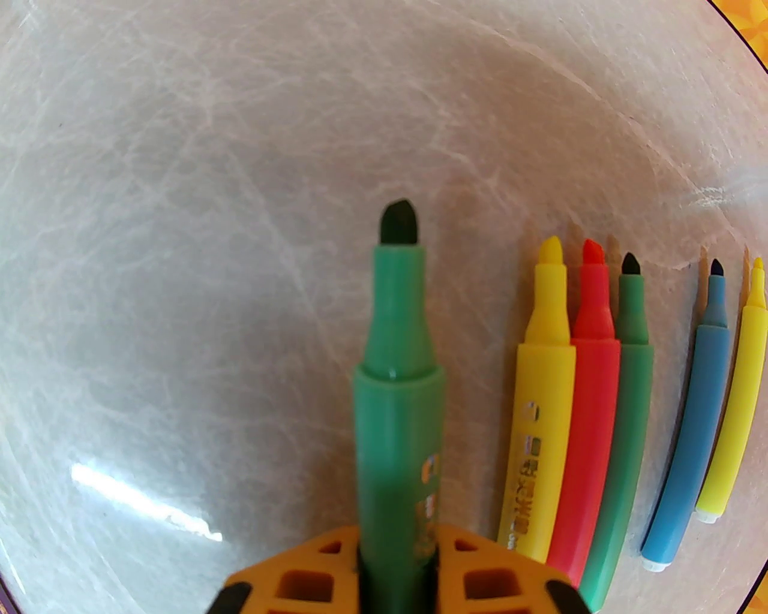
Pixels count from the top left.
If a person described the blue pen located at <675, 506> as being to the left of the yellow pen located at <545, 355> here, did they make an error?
yes
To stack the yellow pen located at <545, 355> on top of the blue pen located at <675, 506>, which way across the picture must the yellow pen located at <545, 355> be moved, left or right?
right
